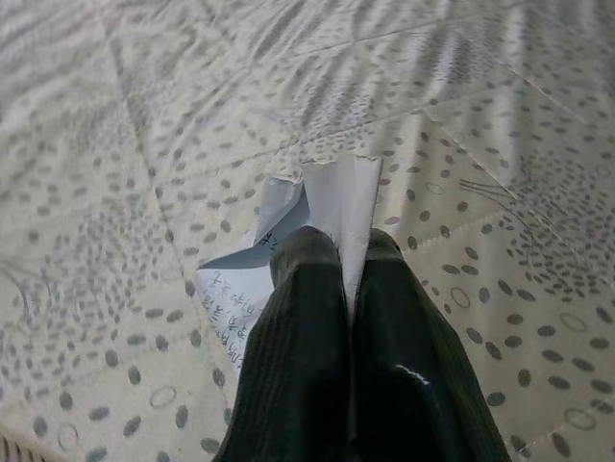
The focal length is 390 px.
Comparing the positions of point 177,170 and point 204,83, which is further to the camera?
point 204,83

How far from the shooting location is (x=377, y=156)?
0.263 meters

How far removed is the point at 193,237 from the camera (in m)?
0.226

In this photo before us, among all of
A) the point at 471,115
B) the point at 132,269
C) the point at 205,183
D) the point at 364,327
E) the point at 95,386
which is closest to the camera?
the point at 364,327

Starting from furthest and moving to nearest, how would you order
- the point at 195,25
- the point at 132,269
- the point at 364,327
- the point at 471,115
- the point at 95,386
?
1. the point at 195,25
2. the point at 471,115
3. the point at 132,269
4. the point at 95,386
5. the point at 364,327

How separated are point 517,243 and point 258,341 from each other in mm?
205

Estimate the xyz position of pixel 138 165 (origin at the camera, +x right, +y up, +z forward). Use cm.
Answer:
(-11.4, 4.2, 26.1)

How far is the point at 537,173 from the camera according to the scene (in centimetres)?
25.6

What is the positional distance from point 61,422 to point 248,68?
0.897ft

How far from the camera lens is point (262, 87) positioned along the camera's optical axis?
31.0cm

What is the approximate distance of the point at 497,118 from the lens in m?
0.289

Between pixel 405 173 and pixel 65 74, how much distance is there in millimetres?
290

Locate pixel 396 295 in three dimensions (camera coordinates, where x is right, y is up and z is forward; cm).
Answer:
(1.4, -1.1, 6.4)

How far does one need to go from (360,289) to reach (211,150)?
0.222 meters

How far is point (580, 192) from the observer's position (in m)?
0.246

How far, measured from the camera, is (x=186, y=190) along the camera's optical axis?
0.247 m

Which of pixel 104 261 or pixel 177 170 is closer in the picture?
pixel 104 261

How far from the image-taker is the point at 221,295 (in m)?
0.136

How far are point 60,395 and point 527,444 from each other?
20.5cm

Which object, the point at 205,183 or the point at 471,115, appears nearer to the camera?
the point at 205,183

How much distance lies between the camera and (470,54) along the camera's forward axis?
1.116ft

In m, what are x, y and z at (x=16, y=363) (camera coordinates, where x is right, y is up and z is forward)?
(-0.138, -0.064, 0.185)

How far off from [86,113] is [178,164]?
9.8 centimetres
